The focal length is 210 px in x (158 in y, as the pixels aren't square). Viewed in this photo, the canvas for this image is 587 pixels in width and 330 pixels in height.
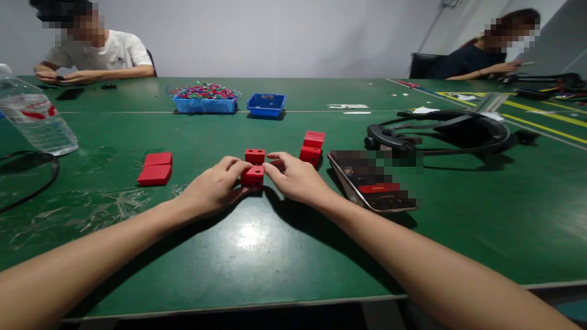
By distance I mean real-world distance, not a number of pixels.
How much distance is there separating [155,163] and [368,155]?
1.429ft

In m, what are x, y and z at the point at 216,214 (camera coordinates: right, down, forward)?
(-0.108, 0.091, 0.295)

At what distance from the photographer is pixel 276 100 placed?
69.3cm

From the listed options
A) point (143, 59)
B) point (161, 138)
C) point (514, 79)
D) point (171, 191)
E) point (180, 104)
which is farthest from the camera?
point (514, 79)

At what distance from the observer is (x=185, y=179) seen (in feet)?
1.21

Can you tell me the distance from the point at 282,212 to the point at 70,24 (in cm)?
165.2

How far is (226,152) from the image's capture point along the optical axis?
0.46 m

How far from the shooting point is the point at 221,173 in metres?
0.30

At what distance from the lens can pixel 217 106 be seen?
0.61m

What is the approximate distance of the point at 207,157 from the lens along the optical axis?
1.411ft

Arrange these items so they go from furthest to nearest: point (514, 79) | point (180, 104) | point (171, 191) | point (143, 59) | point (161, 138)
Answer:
point (514, 79) > point (143, 59) > point (180, 104) > point (161, 138) > point (171, 191)

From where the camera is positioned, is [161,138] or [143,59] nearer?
[161,138]

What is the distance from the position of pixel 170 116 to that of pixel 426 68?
2139 millimetres

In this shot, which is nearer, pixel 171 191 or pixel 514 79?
pixel 171 191

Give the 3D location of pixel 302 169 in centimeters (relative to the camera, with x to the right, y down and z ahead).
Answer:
(1.1, 0.8, 31.9)

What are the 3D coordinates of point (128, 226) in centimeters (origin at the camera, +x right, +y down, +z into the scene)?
(-19.0, 9.4, 22.8)

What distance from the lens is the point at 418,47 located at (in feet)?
9.81

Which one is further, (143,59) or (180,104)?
(143,59)

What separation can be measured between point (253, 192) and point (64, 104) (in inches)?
34.30

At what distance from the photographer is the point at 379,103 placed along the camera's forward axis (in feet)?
2.81

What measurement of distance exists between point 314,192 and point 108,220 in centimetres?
29.6

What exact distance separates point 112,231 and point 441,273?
327 millimetres

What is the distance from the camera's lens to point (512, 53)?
2.62 m
